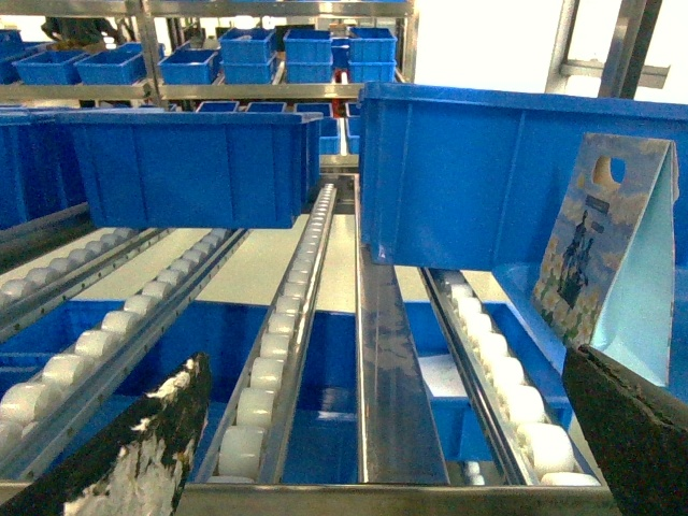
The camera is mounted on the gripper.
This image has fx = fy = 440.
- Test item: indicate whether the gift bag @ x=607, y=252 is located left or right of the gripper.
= right
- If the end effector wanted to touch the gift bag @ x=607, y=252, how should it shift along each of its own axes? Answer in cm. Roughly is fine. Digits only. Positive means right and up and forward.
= (16, -6, 17)
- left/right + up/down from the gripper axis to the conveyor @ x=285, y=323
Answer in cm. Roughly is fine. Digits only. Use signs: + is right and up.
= (-7, -17)
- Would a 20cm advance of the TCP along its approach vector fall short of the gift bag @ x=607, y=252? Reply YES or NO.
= NO
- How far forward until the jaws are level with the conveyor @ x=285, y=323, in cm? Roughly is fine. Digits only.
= 23
